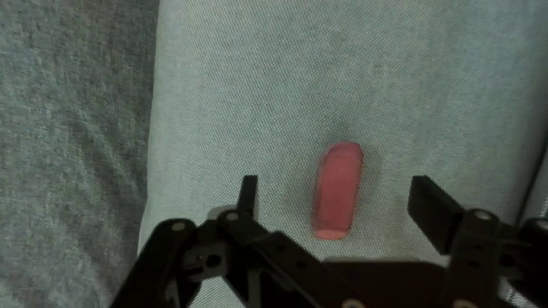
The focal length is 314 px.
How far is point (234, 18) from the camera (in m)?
0.168
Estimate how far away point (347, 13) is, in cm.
16.4
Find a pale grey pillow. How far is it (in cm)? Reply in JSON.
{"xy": [239, 86], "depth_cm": 17.5}
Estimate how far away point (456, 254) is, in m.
0.089
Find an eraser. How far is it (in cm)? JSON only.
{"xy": [338, 190], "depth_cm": 17.6}
